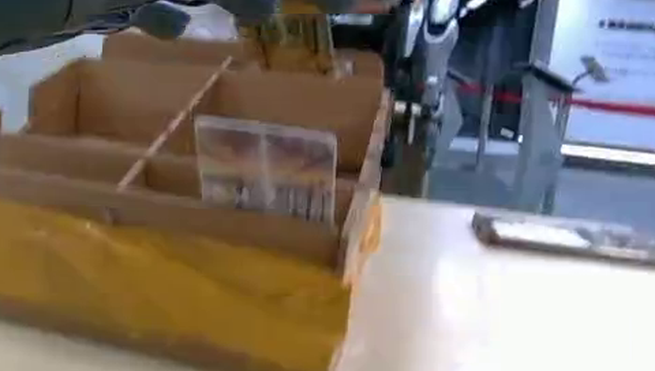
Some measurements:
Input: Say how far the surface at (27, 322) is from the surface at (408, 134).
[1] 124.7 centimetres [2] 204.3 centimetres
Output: 2
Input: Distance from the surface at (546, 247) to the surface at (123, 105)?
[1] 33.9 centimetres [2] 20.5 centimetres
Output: 1
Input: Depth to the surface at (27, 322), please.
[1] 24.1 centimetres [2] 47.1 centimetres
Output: 1
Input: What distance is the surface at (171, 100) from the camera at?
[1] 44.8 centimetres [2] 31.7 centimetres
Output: 2
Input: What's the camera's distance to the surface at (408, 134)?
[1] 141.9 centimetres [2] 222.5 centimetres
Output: 2
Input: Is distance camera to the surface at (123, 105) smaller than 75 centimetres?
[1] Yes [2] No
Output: 1
